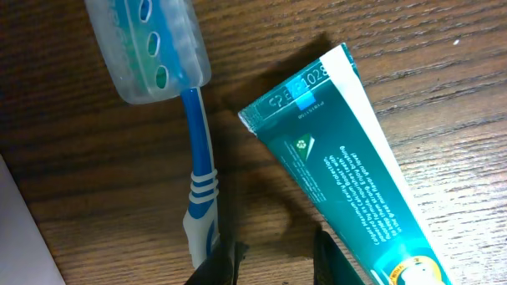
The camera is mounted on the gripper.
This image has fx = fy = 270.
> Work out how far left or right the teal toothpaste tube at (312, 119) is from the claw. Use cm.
right by 1.3
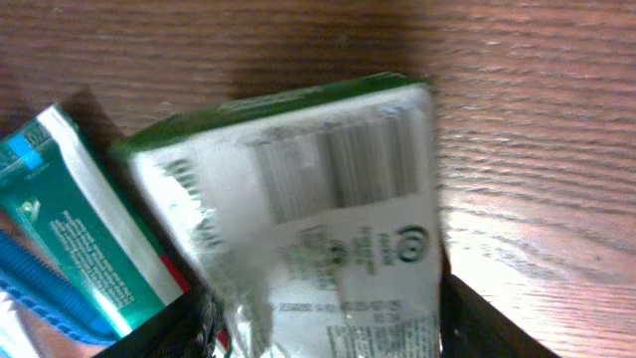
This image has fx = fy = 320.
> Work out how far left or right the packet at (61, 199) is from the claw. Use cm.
left by 7.1
